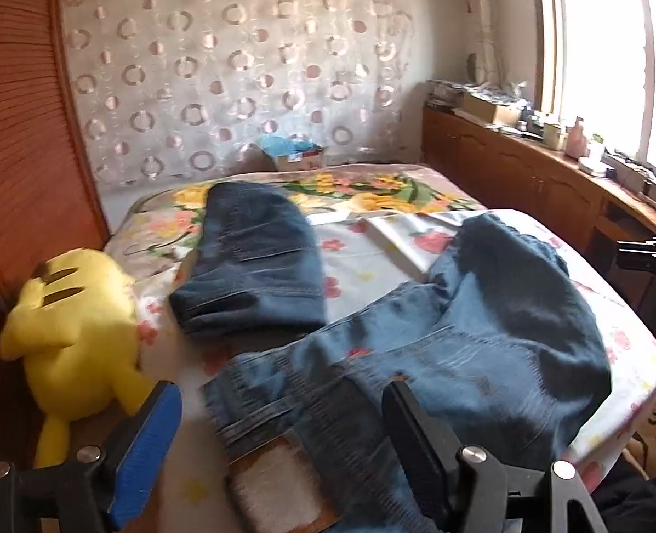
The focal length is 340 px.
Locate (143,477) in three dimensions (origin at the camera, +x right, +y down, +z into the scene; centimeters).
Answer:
(-4.7, 5.5, 6.6)

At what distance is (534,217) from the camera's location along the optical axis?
1.536 m

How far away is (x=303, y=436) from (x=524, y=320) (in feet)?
0.898

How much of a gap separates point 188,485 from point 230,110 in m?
2.066

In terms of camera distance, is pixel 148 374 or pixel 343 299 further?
pixel 148 374

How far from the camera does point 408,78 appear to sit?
2023 mm

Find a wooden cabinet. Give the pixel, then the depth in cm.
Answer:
(535,181), 147.9 cm

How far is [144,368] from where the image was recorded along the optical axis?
486 mm

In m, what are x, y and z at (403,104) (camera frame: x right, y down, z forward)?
(0.547, -1.118, 2.115)

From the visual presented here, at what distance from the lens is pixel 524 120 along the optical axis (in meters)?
1.689

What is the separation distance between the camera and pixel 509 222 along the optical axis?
59.5cm

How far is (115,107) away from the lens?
5.237 ft

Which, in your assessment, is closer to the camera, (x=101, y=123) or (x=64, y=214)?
(x=64, y=214)

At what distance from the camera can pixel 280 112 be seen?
1.971 meters

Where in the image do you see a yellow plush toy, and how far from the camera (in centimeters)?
[69, 329], 37.7 centimeters

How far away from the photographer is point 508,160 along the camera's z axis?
1.624 m

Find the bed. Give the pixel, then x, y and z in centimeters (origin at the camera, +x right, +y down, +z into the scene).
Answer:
(360, 262), at (4.4, -0.5, 46.0)

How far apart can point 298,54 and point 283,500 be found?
2.174 metres

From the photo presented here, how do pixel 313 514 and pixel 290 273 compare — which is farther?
pixel 290 273

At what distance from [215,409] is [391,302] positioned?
19.8 cm
